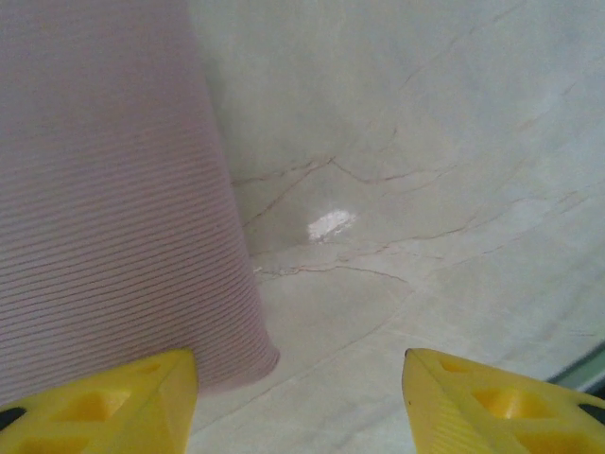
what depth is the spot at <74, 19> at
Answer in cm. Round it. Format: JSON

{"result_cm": 8}

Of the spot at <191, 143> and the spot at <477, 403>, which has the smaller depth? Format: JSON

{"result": "spot at <477, 403>"}

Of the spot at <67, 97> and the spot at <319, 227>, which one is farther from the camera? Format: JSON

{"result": "spot at <319, 227>"}

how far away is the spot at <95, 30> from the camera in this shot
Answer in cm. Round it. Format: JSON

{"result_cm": 8}

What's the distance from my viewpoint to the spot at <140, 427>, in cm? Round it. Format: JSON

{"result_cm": 6}

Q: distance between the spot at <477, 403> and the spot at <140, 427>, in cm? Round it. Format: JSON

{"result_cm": 6}

